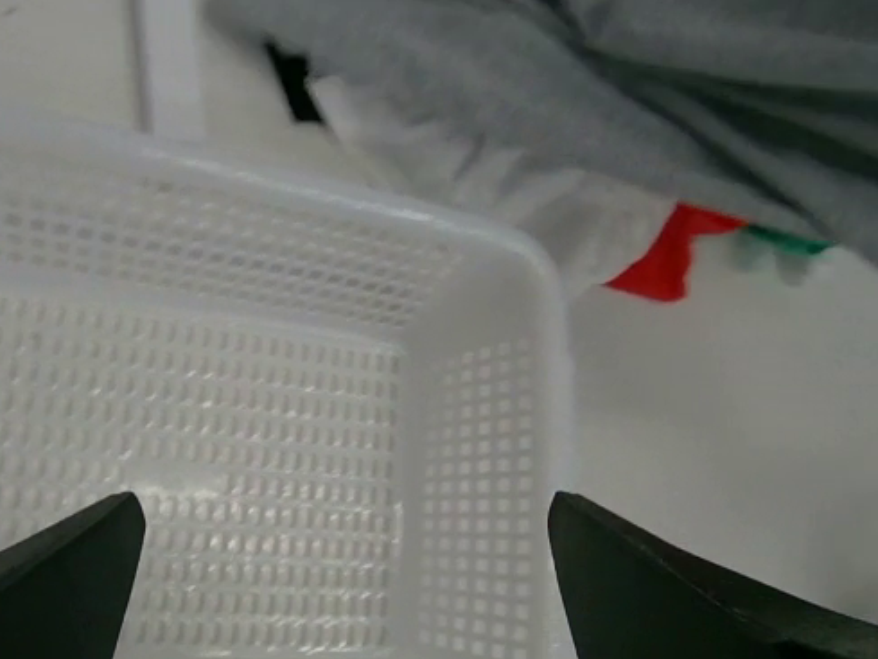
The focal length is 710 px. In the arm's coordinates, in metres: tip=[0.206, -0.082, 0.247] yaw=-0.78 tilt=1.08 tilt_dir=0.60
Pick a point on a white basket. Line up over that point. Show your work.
White basket: at (36, 315)
Going straight down, the gripper lands at: (195, 522)
Gap right in the picture ≈ -0.085 m
Gap up in the picture ≈ 0.104 m
Picture right, in the arm's axes = (cos(yaw), sin(yaw)) = (cos(-0.78), sin(-0.78)) = (0.711, -0.703)
Picture up, in the arm's axes = (-sin(yaw), cos(yaw)) = (0.703, 0.711)
Move = gap right × picture right + gap up × picture up = -0.085 × (0.711, -0.703) + 0.104 × (0.703, 0.711) = (0.013, 0.134) m
Target = tip + move = (0.206, -0.082) + (0.013, 0.134) = (0.219, 0.052) m
Length of the move = √(0.013² + 0.134²) = 0.135 m
Lined up before moving (within 0.02 m)? 0.135 ≥ 0.02, so no
